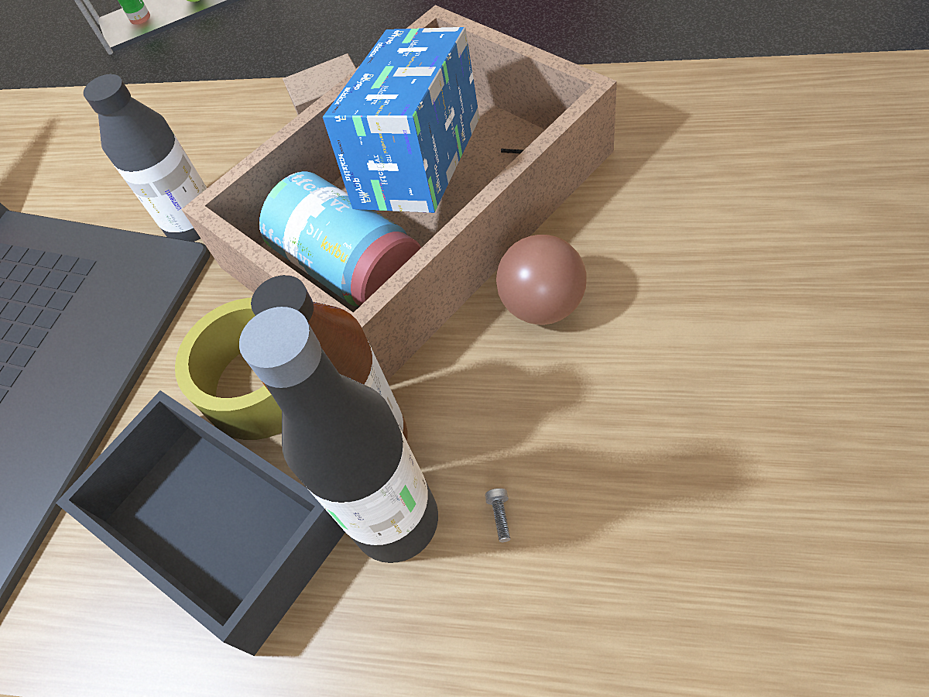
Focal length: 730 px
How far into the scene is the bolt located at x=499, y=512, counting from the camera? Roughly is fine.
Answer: 480 millimetres
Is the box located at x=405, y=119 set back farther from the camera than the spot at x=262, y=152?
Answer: No
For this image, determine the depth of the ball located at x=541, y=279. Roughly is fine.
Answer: 513 millimetres
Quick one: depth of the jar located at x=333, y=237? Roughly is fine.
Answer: 545 millimetres
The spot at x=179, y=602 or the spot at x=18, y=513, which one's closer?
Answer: The spot at x=179, y=602
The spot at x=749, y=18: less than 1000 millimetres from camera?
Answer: No
